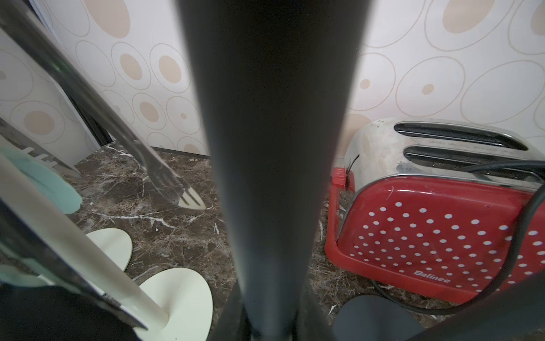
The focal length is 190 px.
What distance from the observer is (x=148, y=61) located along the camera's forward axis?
1.516ft

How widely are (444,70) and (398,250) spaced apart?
30.8cm

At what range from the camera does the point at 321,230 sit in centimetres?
37.6

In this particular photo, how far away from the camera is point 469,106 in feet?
1.169

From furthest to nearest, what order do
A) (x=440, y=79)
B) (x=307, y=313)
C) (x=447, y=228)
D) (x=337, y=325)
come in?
(x=440, y=79)
(x=337, y=325)
(x=447, y=228)
(x=307, y=313)

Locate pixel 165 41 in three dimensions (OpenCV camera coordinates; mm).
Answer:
(-236, -266, 424)

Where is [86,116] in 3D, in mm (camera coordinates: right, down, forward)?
(-565, -150, 580)

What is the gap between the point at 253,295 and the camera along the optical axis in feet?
0.162

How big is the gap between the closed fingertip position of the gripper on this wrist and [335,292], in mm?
260

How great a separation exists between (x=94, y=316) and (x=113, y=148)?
25.55 inches

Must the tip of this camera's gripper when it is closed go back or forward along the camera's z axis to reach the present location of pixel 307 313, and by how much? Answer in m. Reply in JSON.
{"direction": "back", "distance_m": 0.030}

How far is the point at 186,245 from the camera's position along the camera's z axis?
14.00 inches

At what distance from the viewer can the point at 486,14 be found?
0.284 meters

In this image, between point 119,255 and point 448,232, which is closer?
point 448,232

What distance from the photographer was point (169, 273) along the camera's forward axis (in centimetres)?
31.4

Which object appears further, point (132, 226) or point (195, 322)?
point (132, 226)

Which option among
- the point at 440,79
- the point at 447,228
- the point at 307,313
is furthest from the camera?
the point at 440,79

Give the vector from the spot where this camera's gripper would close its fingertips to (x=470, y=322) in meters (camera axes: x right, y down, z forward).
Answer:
(0.139, 0.050, 0.038)

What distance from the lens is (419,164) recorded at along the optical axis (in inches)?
8.65

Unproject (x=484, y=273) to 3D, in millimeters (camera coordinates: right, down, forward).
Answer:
(260, 119, 232)

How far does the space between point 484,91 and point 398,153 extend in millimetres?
267

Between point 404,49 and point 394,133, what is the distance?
0.171 metres

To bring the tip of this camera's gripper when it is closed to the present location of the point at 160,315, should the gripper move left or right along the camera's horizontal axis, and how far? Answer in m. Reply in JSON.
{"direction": "left", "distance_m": 0.146}

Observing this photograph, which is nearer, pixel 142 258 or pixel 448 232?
pixel 448 232

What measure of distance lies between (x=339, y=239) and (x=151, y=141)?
61.8 centimetres

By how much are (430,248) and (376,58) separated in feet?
0.997

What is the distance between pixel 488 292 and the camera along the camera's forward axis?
0.697ft
